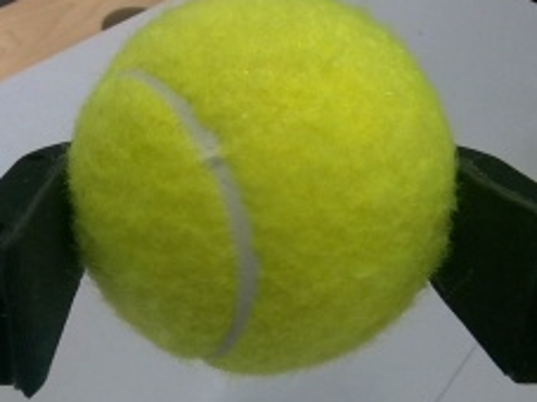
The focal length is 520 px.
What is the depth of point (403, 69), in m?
0.085
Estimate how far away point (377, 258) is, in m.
0.081
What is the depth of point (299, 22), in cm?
8.2
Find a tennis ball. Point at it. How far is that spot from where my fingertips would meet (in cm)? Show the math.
Where the fingertips would meet: pixel (242, 200), depth: about 10.8 cm
Tennis ball: pixel (263, 157), depth: about 7.6 cm
Ahead = object depth - fingertip depth = 7.6 - 10.8 = -3.2 cm
Right of the fingertips: about 0.2 cm
Down from the fingertips: about -0.5 cm
Distance = sqrt(ahead^2 + right^2 + down^2) = sqrt((-3.2)^2 + 0.2^2 + (-0.5)^2) = 3.2 cm
